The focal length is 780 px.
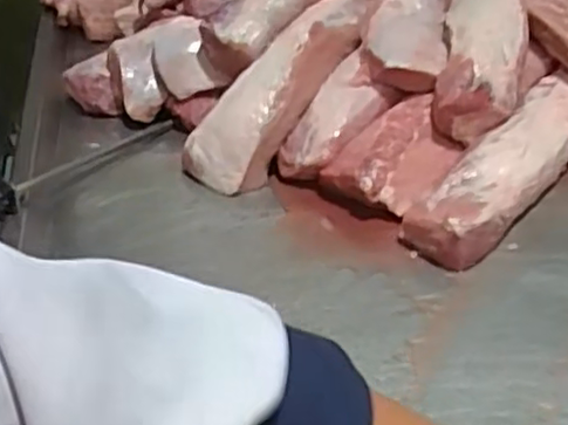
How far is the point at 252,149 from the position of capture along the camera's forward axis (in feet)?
3.095

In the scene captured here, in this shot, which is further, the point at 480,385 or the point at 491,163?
the point at 491,163

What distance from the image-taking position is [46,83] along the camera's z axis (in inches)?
48.22

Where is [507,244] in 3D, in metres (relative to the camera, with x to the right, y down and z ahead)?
(0.238, 0.034, 0.838)

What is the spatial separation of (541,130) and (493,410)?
39.0 cm

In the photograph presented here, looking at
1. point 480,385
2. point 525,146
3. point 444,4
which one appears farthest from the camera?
point 444,4

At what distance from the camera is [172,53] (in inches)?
42.22

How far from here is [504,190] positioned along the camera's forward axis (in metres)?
0.838

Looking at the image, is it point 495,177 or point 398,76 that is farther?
point 398,76

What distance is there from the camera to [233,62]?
1030mm

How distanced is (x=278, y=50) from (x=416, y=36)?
0.609ft

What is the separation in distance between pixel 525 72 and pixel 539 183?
0.179 metres

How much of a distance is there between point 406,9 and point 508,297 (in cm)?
44.3

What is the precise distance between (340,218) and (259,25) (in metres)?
0.287

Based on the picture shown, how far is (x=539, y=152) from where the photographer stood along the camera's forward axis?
2.899 feet

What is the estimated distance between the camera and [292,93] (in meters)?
0.943

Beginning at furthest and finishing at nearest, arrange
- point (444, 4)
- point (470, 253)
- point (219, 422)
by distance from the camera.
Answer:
point (444, 4), point (470, 253), point (219, 422)

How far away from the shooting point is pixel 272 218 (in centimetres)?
92.2

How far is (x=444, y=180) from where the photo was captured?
0.862 m

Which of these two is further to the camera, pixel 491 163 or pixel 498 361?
pixel 491 163

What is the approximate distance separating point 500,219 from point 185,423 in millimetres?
630

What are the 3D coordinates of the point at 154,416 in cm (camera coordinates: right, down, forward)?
(-4.2, 6.7, 25.4)

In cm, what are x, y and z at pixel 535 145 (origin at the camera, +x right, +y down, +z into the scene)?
(28.5, -7.6, 89.3)
